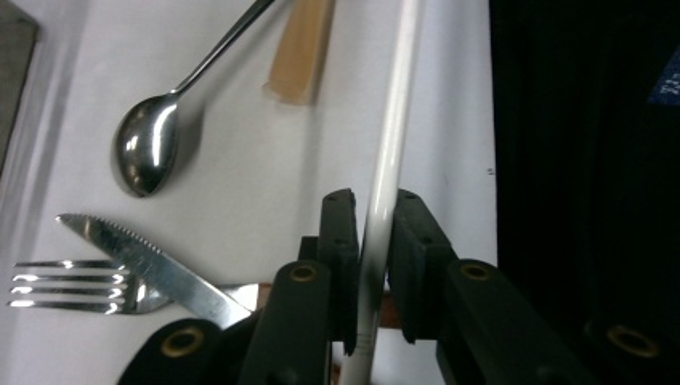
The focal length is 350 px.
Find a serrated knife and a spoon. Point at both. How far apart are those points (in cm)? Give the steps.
Serrated knife: at (178, 283), depth ≈ 15.1 cm
Spoon: at (148, 138), depth ≈ 16.4 cm
Difference across the image ≈ 6.8 cm
Depth difference = 16.4 - 15.1 = 1.3 cm
Straight-line distance = √(difference across the image² + depth difference²) = √(6.8² + 1.3²) = 6.9 cm
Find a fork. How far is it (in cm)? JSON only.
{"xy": [116, 291], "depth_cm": 15.8}
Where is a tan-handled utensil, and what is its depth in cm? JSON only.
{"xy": [300, 52], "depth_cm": 16.2}
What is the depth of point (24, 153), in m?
0.182
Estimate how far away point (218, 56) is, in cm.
17.1
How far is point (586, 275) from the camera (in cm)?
18.3
